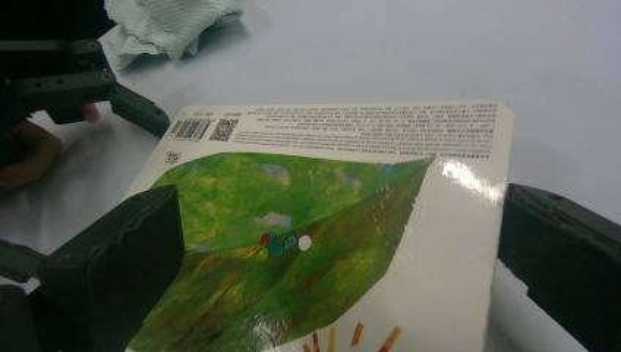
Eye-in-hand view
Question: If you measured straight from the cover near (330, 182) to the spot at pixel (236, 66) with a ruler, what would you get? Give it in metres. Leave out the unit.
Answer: 0.160

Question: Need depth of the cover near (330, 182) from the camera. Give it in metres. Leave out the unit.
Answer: 0.122

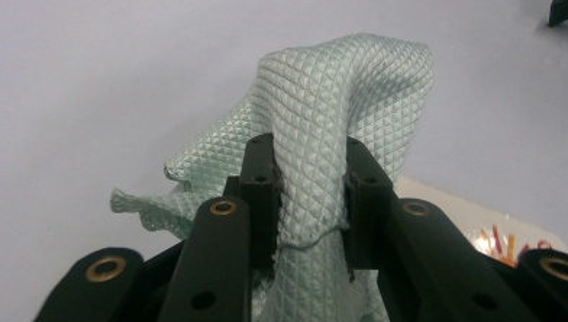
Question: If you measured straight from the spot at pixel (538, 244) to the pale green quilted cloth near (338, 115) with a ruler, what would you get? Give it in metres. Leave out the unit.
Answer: 0.109

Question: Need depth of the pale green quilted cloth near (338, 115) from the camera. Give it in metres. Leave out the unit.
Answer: 0.084

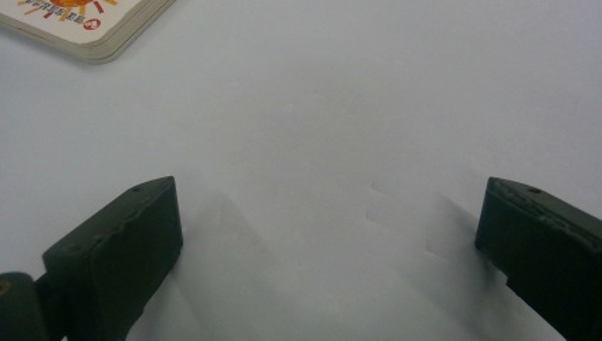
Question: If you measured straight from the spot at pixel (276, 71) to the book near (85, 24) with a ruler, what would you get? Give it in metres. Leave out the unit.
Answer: 0.083

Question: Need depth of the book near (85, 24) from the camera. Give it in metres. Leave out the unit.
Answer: 0.130

